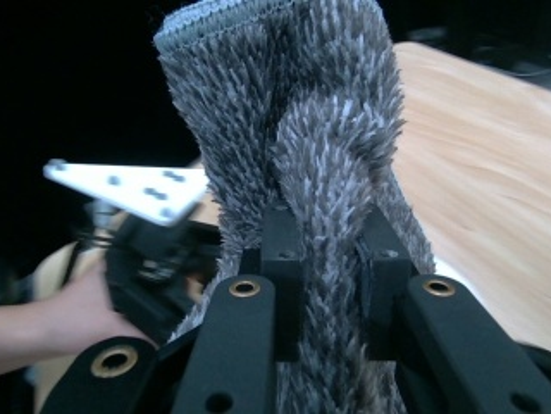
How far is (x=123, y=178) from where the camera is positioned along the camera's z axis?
8.31 inches

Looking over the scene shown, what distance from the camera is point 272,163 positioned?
0.322ft

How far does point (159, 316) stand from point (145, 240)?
0.044 metres

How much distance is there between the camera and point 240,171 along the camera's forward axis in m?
0.105

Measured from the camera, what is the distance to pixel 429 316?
0.062m

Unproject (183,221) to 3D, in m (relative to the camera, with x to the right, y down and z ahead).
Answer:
(-0.057, 0.009, 0.233)

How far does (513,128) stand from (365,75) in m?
0.359

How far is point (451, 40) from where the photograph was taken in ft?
4.718

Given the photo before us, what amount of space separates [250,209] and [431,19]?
1644mm

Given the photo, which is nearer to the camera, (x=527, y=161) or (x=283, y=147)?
(x=283, y=147)

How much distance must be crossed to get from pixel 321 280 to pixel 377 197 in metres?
0.031

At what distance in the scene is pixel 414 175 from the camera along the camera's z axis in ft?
1.228

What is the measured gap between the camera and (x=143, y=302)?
0.711ft

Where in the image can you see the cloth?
[303, 104]

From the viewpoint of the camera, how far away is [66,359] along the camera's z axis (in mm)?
373

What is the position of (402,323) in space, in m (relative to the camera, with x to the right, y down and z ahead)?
(0.025, 0.022, 0.071)

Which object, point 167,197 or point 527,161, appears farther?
point 527,161
